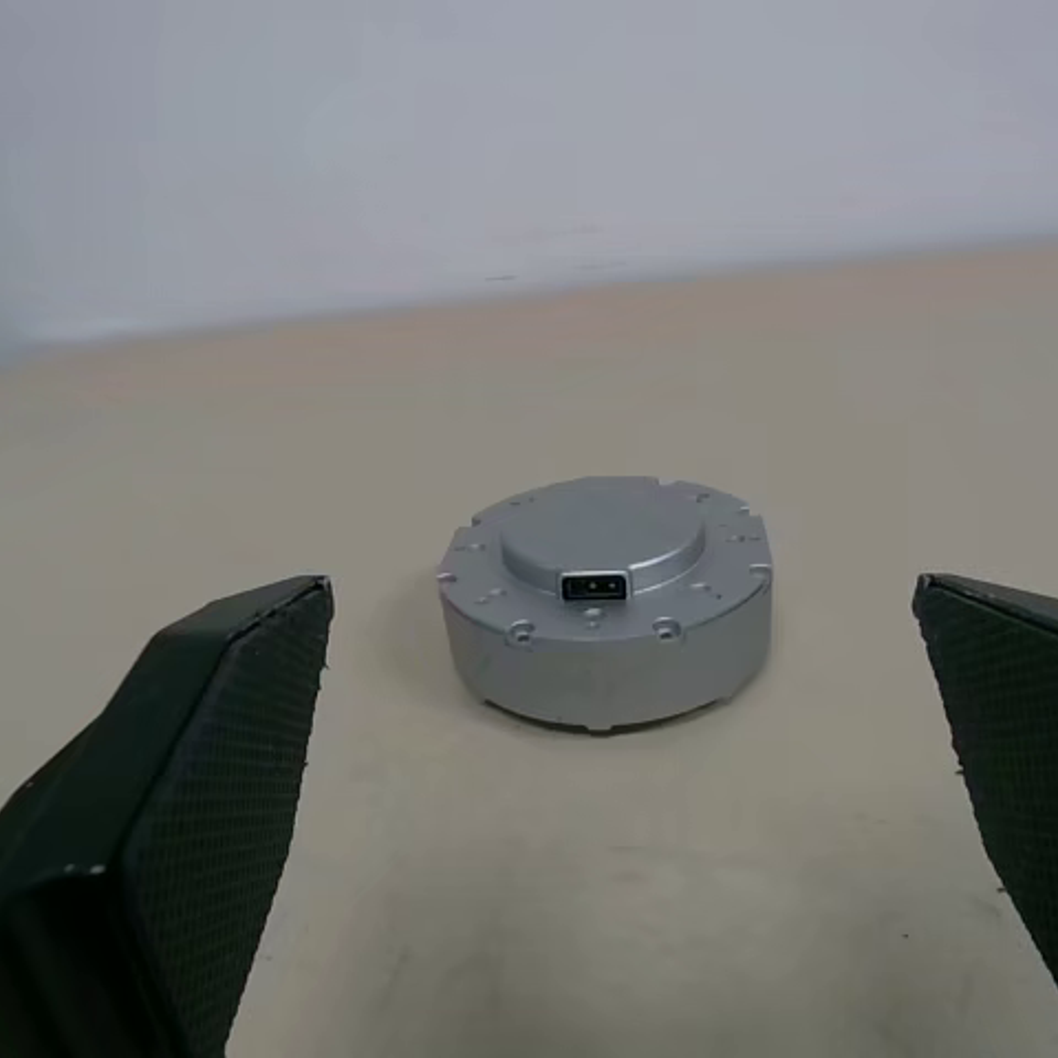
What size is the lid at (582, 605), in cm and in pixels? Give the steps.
Physical size ≈ 8.2 cm
Opposite edges: (441, 605), (772, 605)
Apparent size = 772 − 441 = 331 px
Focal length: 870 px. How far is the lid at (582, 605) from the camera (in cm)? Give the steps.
Depth = focal length × physical size ÷ apparent size = 870 × 8.2 ÷ 331 = 21.6 cm
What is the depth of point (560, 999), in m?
0.15
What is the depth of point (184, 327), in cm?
59.5
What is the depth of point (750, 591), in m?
0.21
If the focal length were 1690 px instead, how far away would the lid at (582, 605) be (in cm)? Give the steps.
Depth = focal length × physical size ÷ apparent size = 1690 × 8.2 ÷ 331 = 41.9 cm
